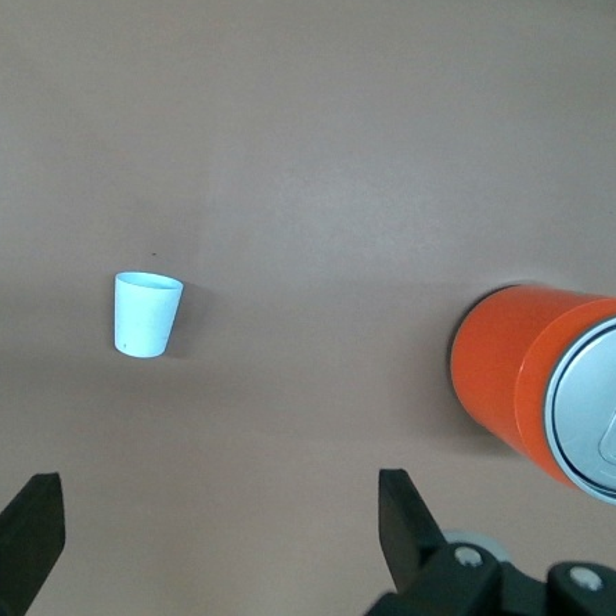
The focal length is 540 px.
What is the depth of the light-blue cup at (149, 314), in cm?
59.4
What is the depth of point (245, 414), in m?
0.651
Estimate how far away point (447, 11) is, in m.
0.613
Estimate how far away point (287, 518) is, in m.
0.660
